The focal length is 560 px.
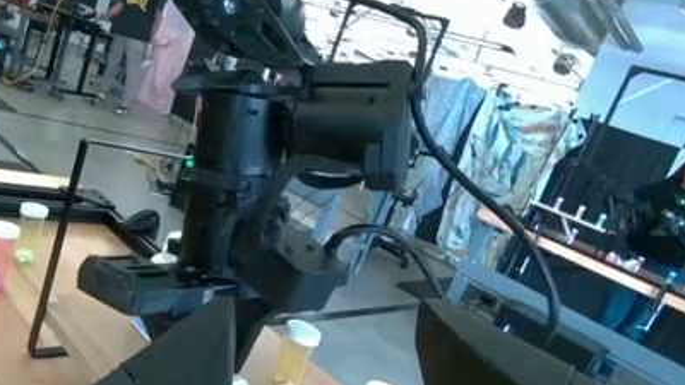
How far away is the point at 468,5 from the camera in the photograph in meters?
4.600

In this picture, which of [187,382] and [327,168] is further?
[327,168]

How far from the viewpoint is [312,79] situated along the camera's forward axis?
0.332 m

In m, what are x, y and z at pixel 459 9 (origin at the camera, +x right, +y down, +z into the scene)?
(0.908, -1.447, 4.611)

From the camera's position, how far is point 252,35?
0.335 metres

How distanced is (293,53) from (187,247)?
13.5cm

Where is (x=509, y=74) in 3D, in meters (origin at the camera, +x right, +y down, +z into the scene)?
(1.306, -0.933, 4.645)

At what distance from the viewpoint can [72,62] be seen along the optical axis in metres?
4.427

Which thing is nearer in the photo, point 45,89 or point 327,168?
point 327,168

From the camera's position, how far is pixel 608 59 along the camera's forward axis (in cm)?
429.4

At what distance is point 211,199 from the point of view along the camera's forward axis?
33.6cm

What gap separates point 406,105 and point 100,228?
0.534 meters

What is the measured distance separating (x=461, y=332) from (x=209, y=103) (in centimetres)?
27.6

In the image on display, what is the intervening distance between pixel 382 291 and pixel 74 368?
11.258ft

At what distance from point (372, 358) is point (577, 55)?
308.9 cm

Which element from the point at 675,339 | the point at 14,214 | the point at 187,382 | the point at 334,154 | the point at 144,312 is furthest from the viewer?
the point at 675,339

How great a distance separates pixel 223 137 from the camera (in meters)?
0.335

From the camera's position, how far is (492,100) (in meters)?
4.133

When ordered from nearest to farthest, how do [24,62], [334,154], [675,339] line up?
[334,154] < [675,339] < [24,62]

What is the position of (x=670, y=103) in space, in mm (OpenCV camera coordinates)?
(2111, -570, 3896)

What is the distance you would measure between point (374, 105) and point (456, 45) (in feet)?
14.936

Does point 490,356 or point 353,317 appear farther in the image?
point 353,317

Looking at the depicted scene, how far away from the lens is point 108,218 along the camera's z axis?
72.2 cm
